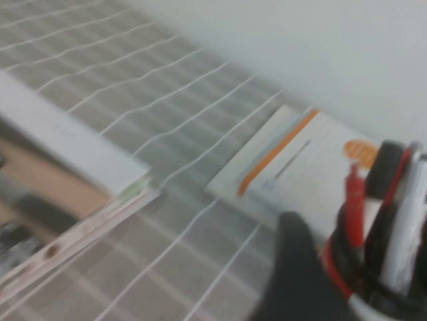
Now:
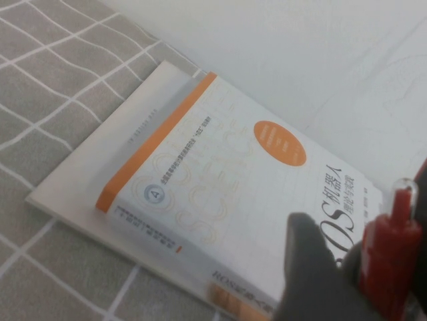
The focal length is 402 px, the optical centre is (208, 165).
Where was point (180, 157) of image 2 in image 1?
[286, 165]
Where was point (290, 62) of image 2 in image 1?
[380, 94]
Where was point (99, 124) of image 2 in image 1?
[240, 148]
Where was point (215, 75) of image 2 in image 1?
[317, 111]
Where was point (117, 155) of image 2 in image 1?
[249, 166]
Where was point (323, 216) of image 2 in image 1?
hidden
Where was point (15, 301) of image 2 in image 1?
[201, 231]
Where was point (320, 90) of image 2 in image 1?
[407, 113]
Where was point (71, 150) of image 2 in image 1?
[225, 163]
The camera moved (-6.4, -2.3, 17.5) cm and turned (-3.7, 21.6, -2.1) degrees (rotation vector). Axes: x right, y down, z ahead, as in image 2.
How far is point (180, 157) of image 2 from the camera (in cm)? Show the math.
Match in image 1: (286, 165)
Lens distortion: small
Without the rotation = (286, 165) rotated by (3.7, -21.6, 2.1) degrees = (133, 139)
Parallax in x = 133 - 180 = -47 px
Pixels from centre = 133 - 208 = -75 px
Depth = (focal length * move right - pixels from centre * move ahead) / parallax = (402 * (-6.4) - (-75) * 17.5) / (-47) = (-2572.8 - (-1312.5)) / (-47) = -1260.3 / (-47) = 26.8 cm
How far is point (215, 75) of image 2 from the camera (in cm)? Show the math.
Match in image 1: (317, 111)
Lens distortion: small
Without the rotation = (317, 111) rotated by (3.7, -21.6, 2.1) degrees = (165, 87)
Parallax in x = 165 - 215 = -50 px
Pixels from centre = 165 - 208 = -43 px
Depth = (focal length * move right - pixels from centre * move ahead) / parallax = (402 * (-6.4) - (-43) * 17.5) / (-50) = (-2572.8 - (-752.5)) / (-50) = -1820.3 / (-50) = 36.4 cm
